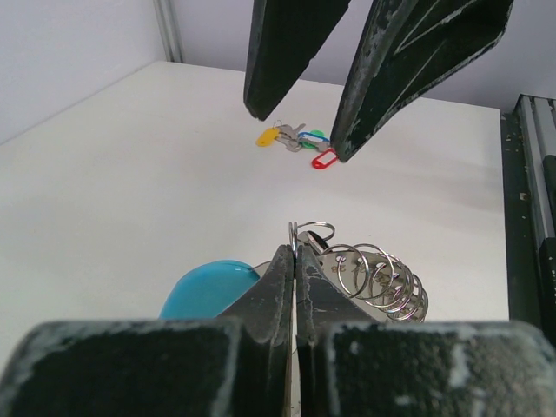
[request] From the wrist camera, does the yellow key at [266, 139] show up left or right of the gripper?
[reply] left
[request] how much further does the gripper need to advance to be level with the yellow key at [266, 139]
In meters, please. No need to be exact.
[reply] 0.36 m
